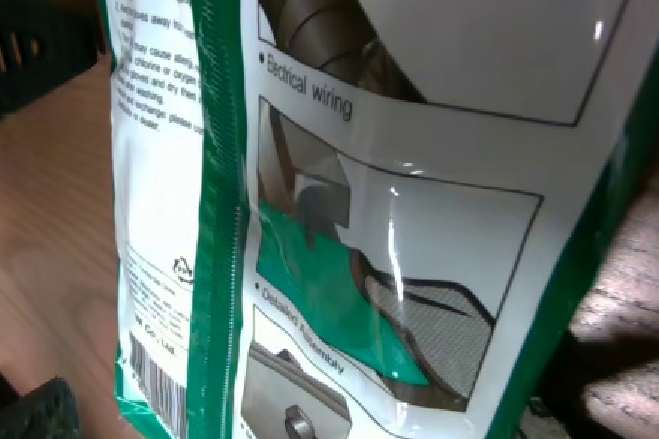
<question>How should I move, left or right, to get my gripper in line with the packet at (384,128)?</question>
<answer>Easy: right.</answer>
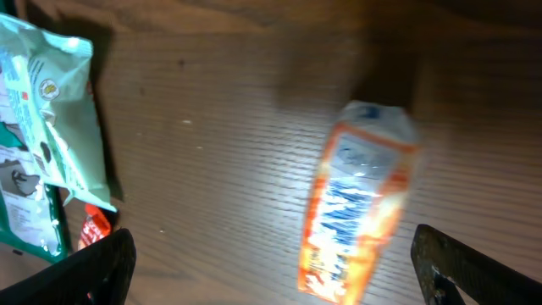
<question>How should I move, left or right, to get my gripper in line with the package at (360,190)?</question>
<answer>Easy: right.</answer>
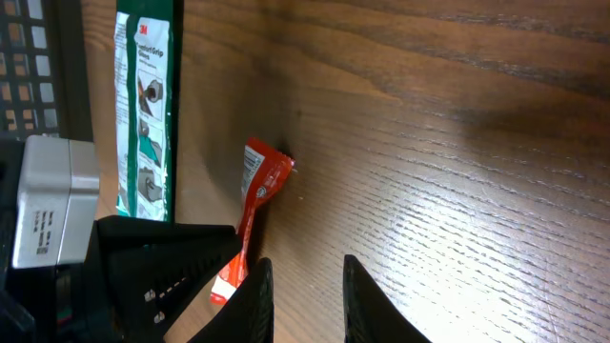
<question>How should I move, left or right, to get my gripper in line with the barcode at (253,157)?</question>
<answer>Easy: left.</answer>
